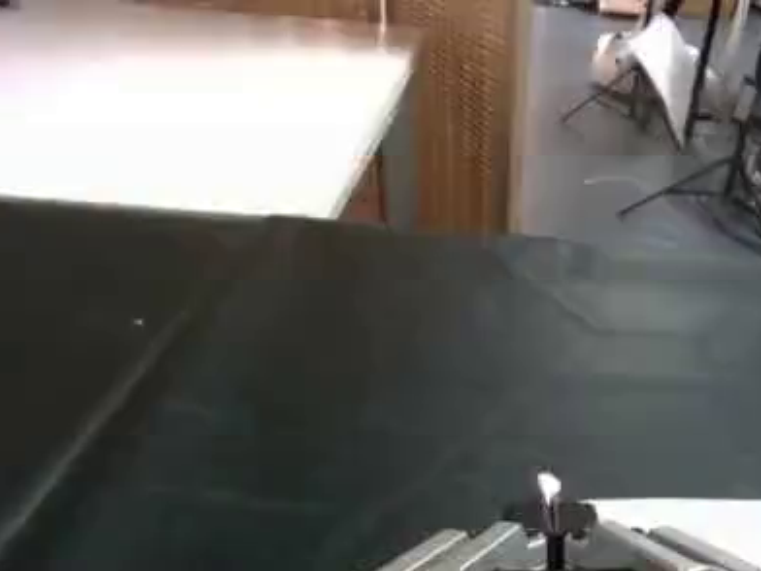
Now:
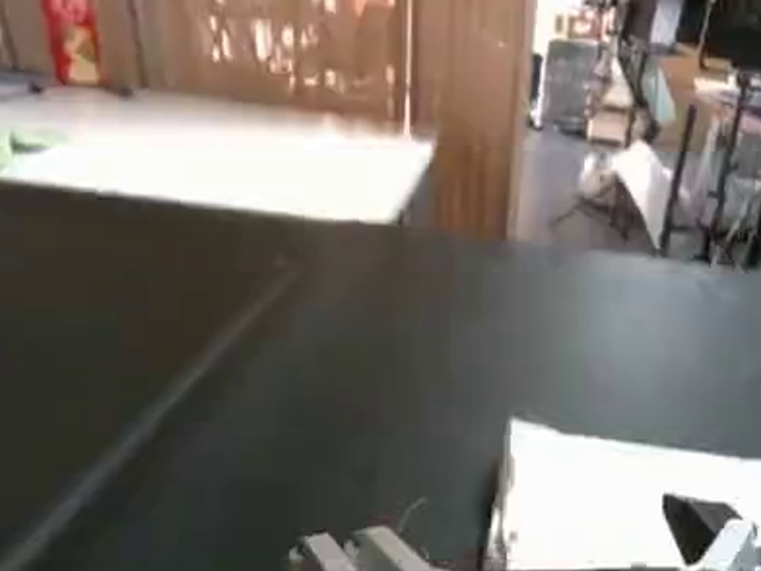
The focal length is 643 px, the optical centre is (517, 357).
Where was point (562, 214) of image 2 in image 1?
[573, 108]
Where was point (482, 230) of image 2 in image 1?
[482, 164]
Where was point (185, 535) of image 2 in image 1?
out of view
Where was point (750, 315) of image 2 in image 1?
out of view
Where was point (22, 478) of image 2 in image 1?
out of view
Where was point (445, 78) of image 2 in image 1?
out of view
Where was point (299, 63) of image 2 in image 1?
out of view
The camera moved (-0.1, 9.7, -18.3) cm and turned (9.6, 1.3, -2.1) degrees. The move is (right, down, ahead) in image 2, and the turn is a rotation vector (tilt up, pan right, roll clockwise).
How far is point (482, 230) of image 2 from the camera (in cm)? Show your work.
Same point in image 1: (482, 164)
Lens distortion: small
Without the rotation = (482, 164) rotated by (-9.6, -1.3, 2.1) degrees = (474, 275)
Shift in y = 275 - 230 = 45 px
Pixels from centre = 275 - 357 = -82 px
Depth = (focal length · move down - pixels from centre · move ahead) / shift = (643 · 9.7 - (-82) · (-18.3)) / 45 = (6237.1 - 1500.6) / 45 = 4736.5 / 45 = 105.3 cm
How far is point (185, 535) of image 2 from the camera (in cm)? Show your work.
Same point in image 1: out of view, so can't triangulate
Estimated depth ≈ 23.6 cm
